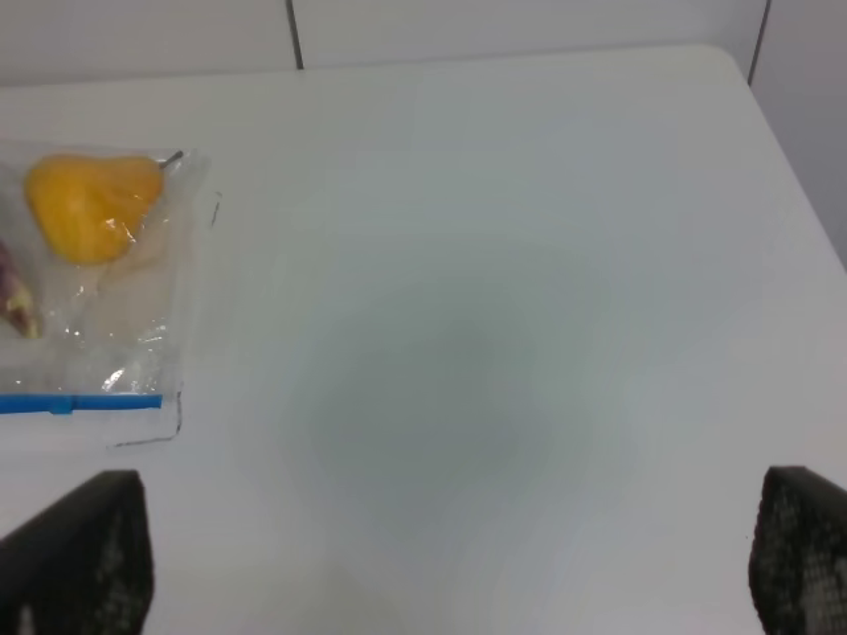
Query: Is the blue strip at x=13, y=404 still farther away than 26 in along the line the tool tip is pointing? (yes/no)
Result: no
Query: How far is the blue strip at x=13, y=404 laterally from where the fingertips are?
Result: 21.1 cm to the left
